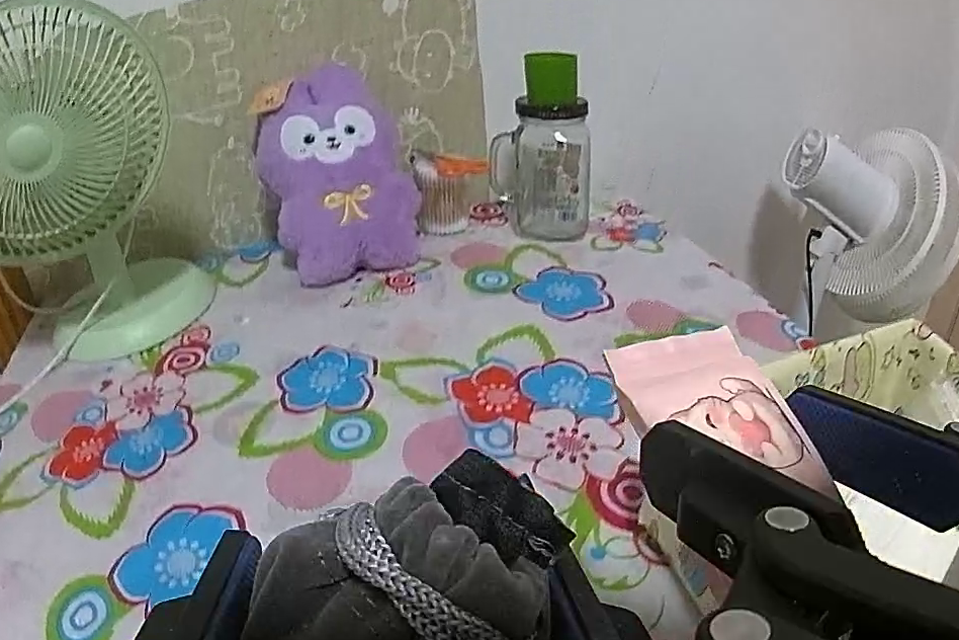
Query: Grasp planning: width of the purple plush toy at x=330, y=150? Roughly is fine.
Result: 12 cm
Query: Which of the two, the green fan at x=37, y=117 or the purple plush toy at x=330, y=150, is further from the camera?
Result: the purple plush toy
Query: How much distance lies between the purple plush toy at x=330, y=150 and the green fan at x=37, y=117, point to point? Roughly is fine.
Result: 27 cm
